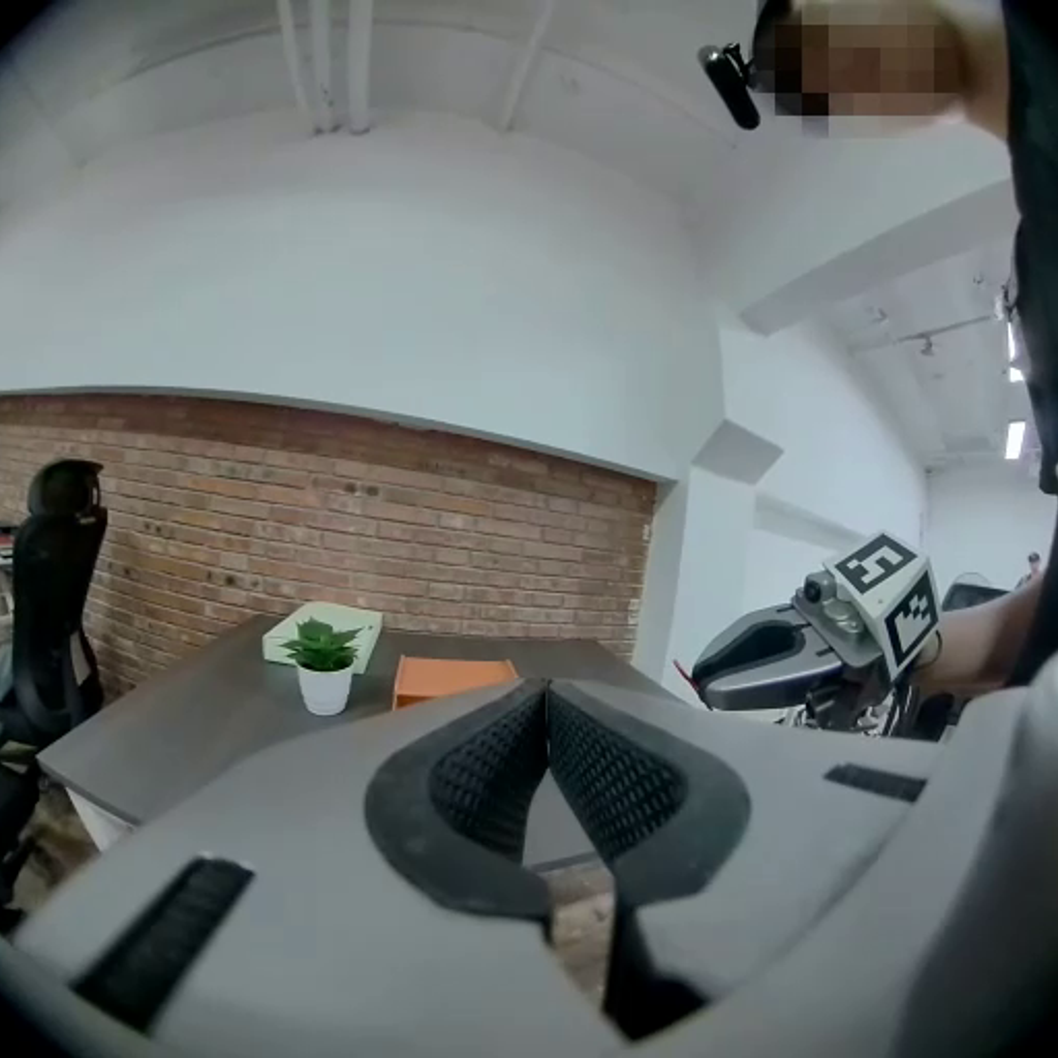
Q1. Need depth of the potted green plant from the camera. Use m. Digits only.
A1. 0.464

